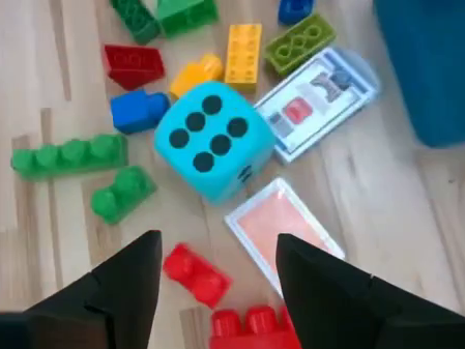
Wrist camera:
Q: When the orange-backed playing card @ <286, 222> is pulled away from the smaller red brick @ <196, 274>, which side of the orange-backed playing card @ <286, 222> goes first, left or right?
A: right
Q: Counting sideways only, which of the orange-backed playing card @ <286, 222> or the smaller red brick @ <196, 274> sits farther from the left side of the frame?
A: the orange-backed playing card
